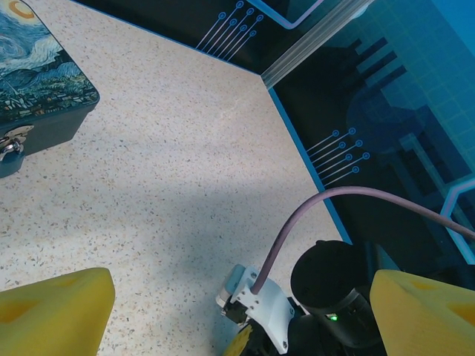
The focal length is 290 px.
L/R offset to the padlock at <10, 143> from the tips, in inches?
left: 7.8in
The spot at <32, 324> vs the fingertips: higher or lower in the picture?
lower
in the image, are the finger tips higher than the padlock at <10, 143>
no
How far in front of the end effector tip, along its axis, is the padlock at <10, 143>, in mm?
158mm
